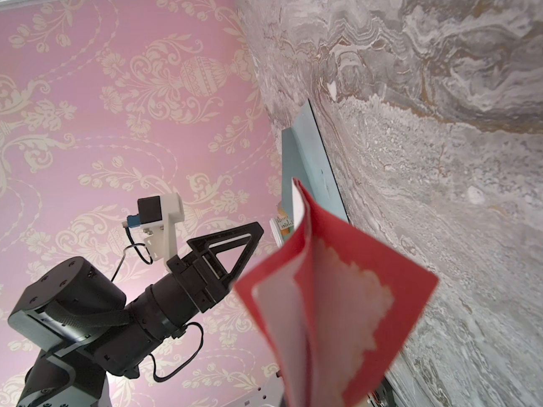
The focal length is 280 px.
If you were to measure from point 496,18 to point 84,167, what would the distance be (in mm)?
744

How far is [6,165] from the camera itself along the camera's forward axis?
64.3 cm

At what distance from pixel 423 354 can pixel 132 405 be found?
0.814 meters

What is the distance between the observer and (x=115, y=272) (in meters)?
0.675

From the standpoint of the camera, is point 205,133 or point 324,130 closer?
point 324,130

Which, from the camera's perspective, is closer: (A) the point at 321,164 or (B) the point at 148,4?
(A) the point at 321,164

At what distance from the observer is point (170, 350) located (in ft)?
2.547

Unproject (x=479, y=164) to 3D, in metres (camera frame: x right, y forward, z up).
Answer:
(0.110, 0.137, 0.019)

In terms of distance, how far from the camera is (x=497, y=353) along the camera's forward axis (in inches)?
6.44

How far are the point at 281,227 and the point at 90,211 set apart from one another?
0.435 metres

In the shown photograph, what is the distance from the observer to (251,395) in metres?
0.484

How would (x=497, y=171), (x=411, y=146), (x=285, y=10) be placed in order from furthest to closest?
(x=285, y=10), (x=411, y=146), (x=497, y=171)

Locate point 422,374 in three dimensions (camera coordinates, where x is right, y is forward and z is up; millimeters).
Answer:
(163, 279, -170)

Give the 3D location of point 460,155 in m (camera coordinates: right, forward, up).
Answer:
(0.107, 0.147, 0.025)

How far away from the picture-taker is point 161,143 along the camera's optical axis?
0.686 metres

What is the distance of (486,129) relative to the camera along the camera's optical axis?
12.8cm

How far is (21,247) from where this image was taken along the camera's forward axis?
673 mm

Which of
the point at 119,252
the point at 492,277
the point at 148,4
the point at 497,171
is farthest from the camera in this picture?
the point at 119,252

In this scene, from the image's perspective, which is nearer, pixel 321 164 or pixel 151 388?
pixel 321 164

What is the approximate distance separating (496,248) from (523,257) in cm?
1.5

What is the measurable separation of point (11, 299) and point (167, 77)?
0.571m

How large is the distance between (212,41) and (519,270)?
0.702 m

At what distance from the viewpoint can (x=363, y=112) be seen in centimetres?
23.7
